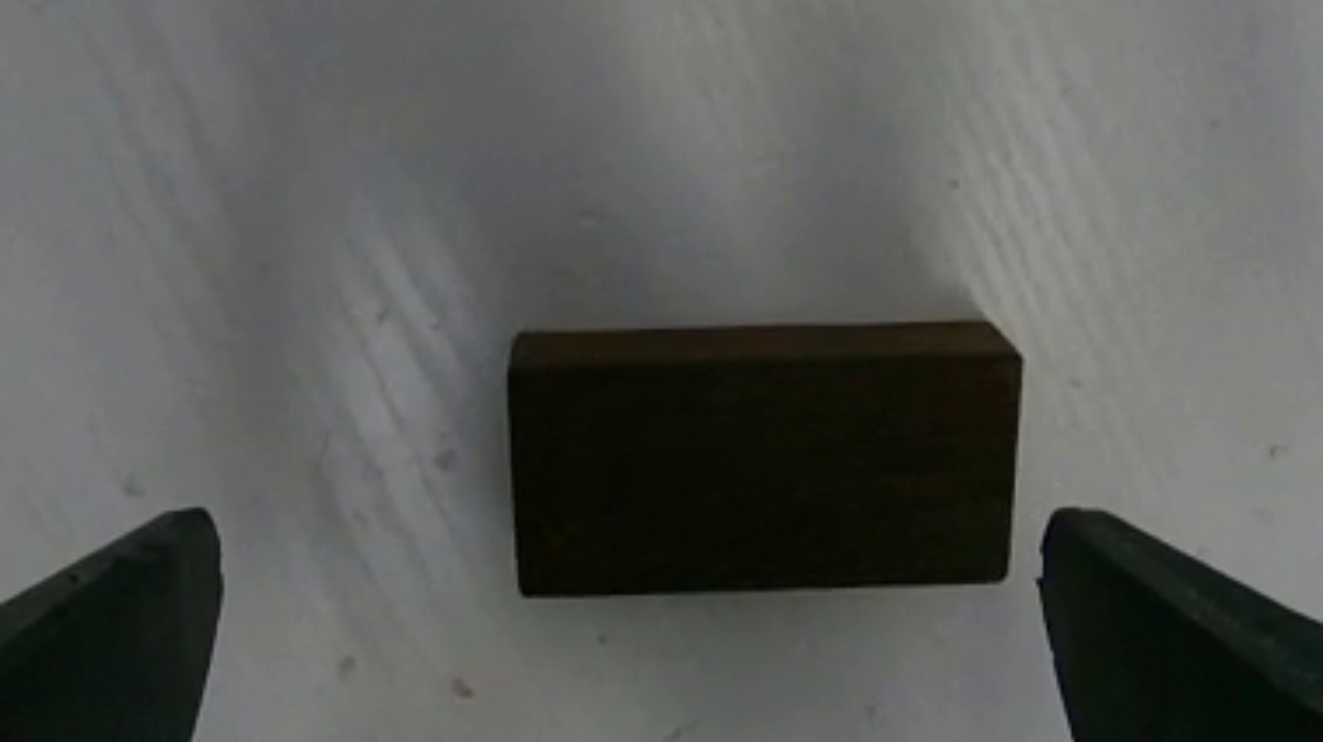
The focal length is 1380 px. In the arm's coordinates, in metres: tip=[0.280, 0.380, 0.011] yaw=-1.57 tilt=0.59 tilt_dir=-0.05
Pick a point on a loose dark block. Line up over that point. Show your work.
Loose dark block: pixel (764, 456)
Going straight down, the gripper lands at: (636, 468)
Offset right in the image ~ 0.015 m
Offset up in the image ~ 0.002 m
Image right, in the arm's axes = (cos(yaw), sin(yaw)) = (cos(-1.57), sin(-1.57)) = (0.001, -1.000)
Image up, in the arm's axes = (-sin(yaw), cos(yaw)) = (1.000, 0.001)
Move = offset right * image right + offset up * image up = 0.015 * (0.001, -1.000) + 0.002 * (1.000, 0.001) = (0.002, -0.015) m
New position = tip + move = (0.280, 0.380) + (0.002, -0.015) = (0.282, 0.365) m
Distance to move = sqrt(0.002**2 + (-0.015)**2) = 0.015 m
Already lined up (within 0.02 m)? 0.015 < 0.02, so yes
